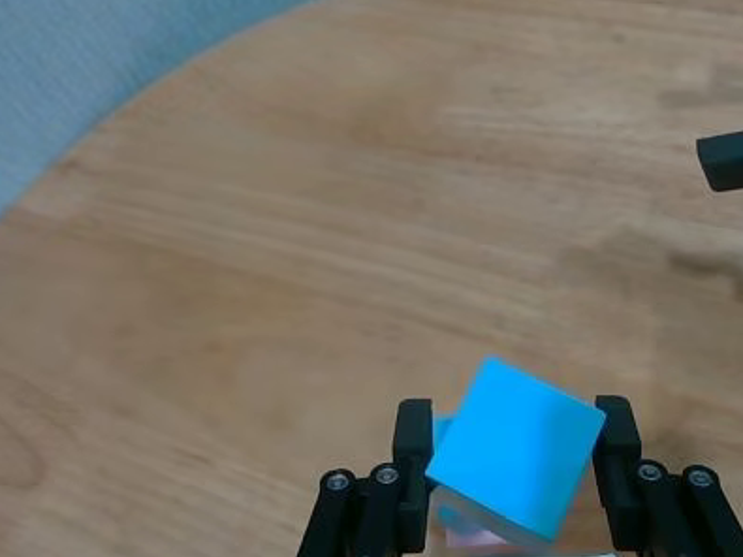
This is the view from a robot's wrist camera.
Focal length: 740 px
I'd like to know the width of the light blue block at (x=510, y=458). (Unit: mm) approximately 28 millimetres
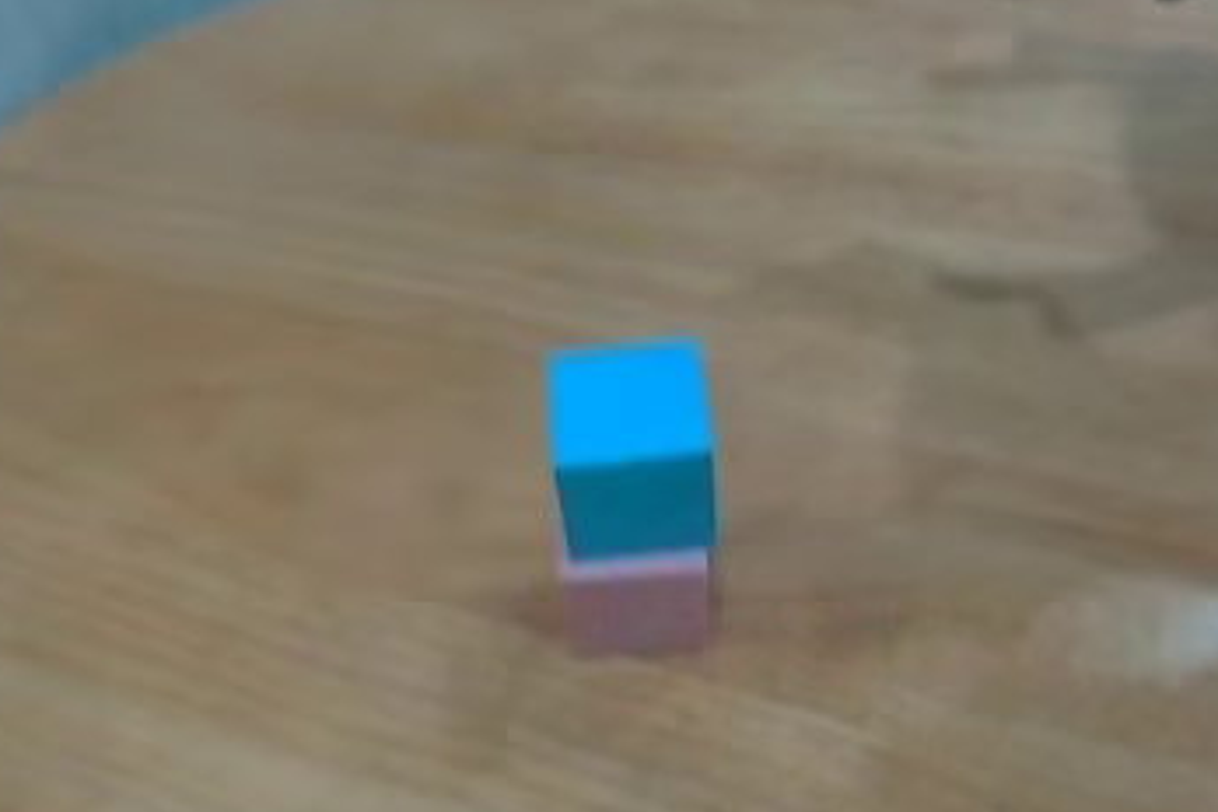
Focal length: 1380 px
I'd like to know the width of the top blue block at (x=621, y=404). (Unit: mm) approximately 29 millimetres
